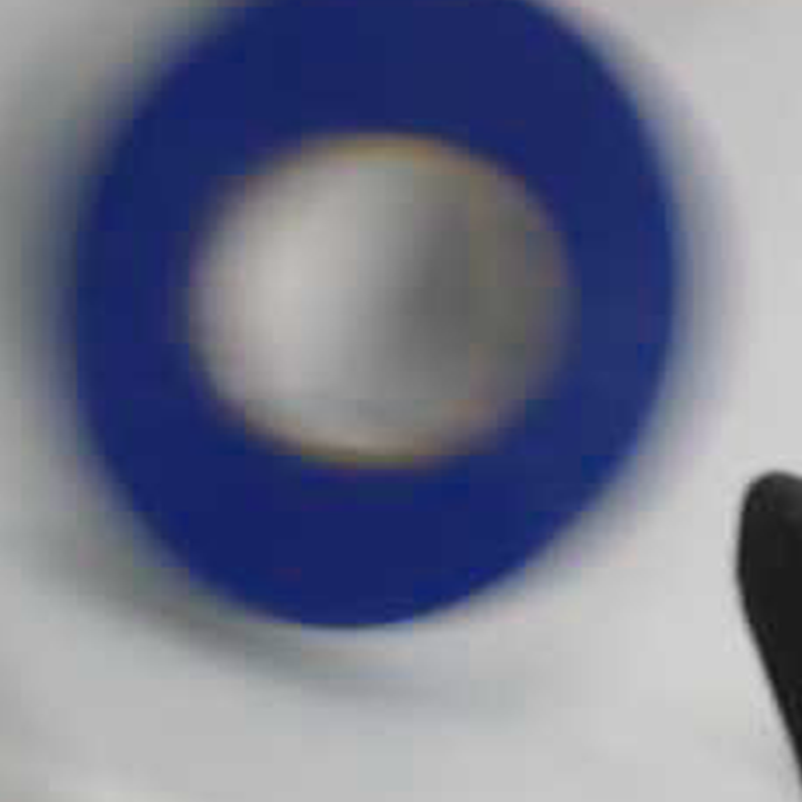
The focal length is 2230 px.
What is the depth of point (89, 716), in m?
0.25
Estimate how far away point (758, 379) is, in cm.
26.5
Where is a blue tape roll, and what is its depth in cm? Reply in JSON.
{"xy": [401, 43], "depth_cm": 24.0}
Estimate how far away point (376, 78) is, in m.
0.24
